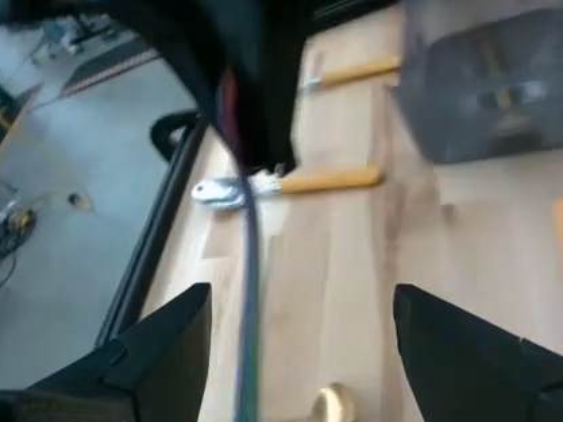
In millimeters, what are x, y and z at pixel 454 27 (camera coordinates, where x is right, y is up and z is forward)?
(172, 183, 447)

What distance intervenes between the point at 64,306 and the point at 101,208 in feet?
1.94

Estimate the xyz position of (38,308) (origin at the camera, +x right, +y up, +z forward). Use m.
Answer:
(-1.151, -0.459, 1.997)

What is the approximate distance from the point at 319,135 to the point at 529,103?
20.3 centimetres

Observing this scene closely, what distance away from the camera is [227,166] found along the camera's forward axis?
48.9 centimetres

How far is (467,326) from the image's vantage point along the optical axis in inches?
3.15

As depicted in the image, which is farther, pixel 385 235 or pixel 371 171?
pixel 371 171

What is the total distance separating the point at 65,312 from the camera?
6.215 ft

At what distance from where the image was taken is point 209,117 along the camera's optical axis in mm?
155

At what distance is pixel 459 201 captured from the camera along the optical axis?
0.33 meters

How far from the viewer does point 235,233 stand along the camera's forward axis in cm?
41.4

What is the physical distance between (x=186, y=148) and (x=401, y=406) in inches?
14.80

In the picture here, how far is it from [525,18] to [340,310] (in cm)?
32.2

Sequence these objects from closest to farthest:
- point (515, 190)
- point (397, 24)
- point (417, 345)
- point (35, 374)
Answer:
point (417, 345) → point (515, 190) → point (397, 24) → point (35, 374)

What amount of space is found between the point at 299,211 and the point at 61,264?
2.10 m

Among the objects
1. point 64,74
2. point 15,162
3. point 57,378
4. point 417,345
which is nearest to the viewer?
point 57,378

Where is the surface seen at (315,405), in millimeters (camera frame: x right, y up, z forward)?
(21, -125, 277)

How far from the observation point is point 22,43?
16.428 ft

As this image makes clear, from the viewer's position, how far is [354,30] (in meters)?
0.55

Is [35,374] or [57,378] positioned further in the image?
[35,374]

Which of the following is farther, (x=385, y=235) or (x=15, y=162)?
(x=15, y=162)

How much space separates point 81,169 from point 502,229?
280.4 centimetres

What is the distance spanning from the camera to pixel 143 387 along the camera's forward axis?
0.06 metres
